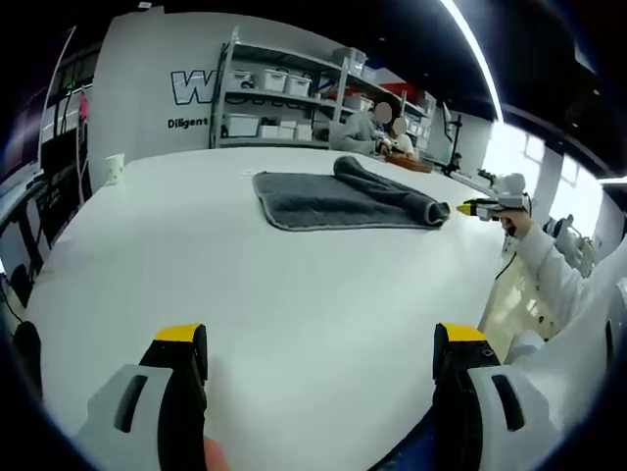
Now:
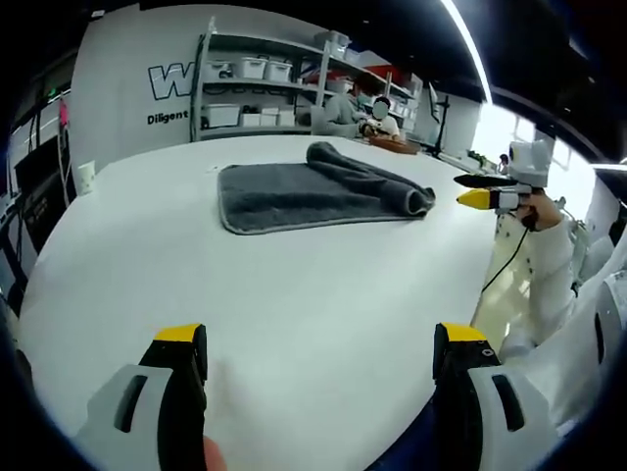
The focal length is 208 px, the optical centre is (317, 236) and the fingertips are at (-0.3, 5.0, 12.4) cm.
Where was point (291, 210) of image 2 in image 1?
[328, 213]
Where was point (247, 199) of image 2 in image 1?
[291, 200]
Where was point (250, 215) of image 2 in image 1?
[293, 214]
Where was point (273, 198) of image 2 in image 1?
[315, 201]
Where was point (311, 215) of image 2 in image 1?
[346, 218]
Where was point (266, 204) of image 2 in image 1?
[307, 206]
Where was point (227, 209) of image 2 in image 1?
[272, 208]
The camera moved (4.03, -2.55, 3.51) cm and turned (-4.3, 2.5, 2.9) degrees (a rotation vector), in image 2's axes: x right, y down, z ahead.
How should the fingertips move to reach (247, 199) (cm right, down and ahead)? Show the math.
In image 1: (291, 200)
Lens distortion: too large to triangulate
Estimated depth ≈ 29.5 cm
Right of the camera ≈ -10.5 cm
Down from the camera ≈ -5.5 cm
From the fingertips = (right, down, depth) - fingertips = (-10.5, -5.5, 29.5) - (-0.3, 5.0, 12.4) = (-10.2, -10.5, 17.1) cm
Is that point where the fingertips would close? no
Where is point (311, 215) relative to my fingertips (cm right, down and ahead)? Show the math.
In image 1: (346, 218)
Lens distortion: small
Corrected for the turn = (346, 218) rotated by (4.3, -2.5, -2.9) degrees = (336, 201)
Disparity in x = 336 - 311 = 25 px
Pixels from centre = 336 - 317 = 19 px
Depth = (focal length × move right - pixels from centre × move ahead) / disparity = (208 × 4.03 - 19 × 3.51) / 25 = (838.24 - 66.69) / 25 = 771.55 / 25 = 30.9 cm
Right of the camera = (x - centre x) × depth / focal length = (311 - 317) × 30.9 / 208 = -0.9 cm
Down from the camera = (y - centre y) × depth / focal length = (215 - 236) × 30.9 / 208 = -3.1 cm
From the fingertips = (right, down, depth) - fingertips = (-0.9, -3.1, 30.9) - (-0.3, 5.0, 12.4) = (-0.6, -8.1, 18.5) cm
Is that point where the fingertips would close? no
